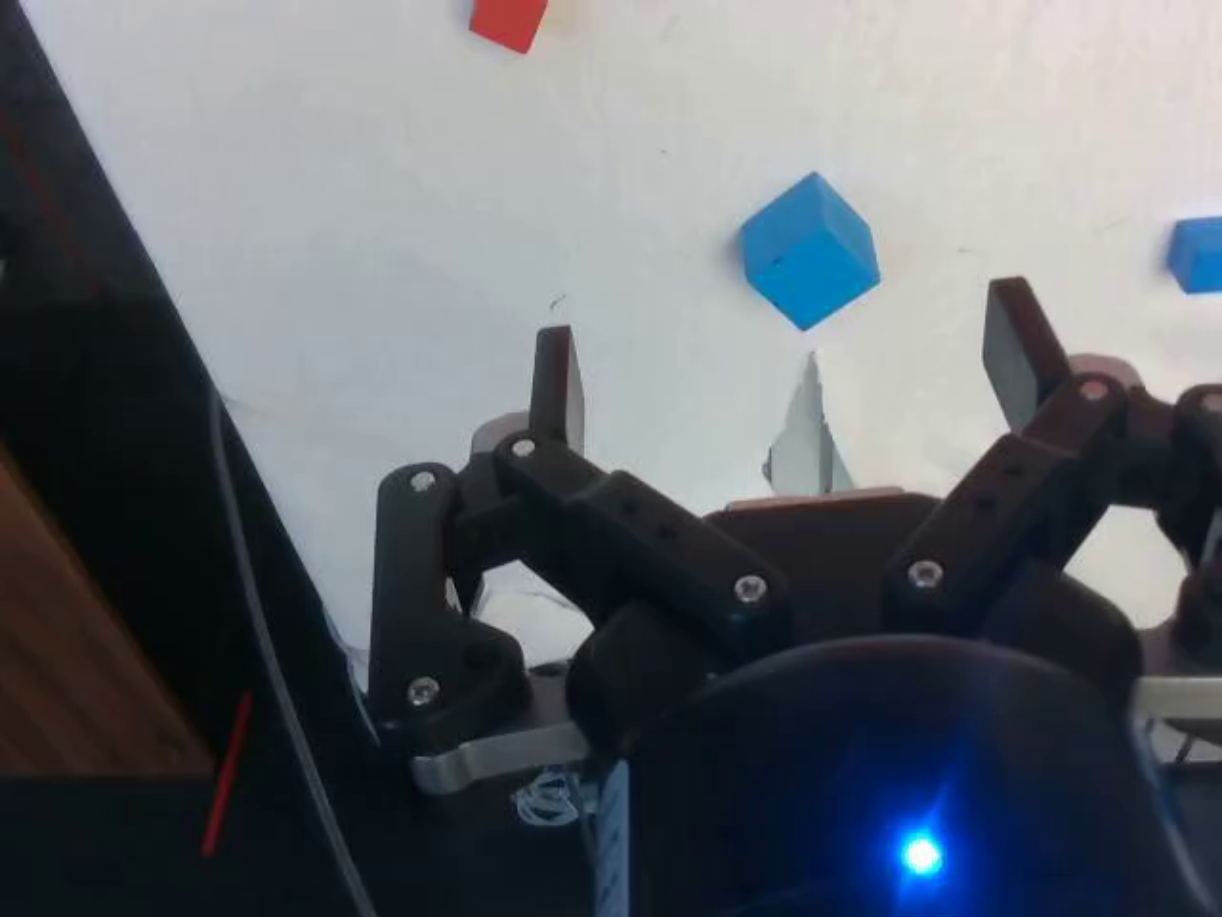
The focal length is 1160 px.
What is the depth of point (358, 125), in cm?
59.1
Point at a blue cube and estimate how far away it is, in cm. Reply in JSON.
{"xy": [1194, 258], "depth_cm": 60.2}
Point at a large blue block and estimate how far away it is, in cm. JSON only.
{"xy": [808, 247], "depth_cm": 57.4}
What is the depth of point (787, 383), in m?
0.708
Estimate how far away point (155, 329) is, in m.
1.511
